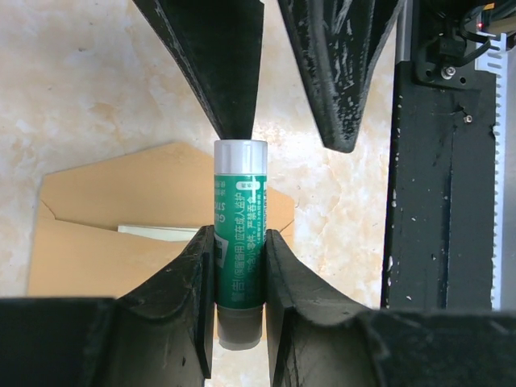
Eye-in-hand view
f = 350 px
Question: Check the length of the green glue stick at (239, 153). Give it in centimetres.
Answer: 7.5 centimetres

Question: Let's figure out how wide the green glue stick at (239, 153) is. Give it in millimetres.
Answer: 17 millimetres

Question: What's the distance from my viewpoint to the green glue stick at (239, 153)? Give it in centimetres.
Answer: 11.9 centimetres

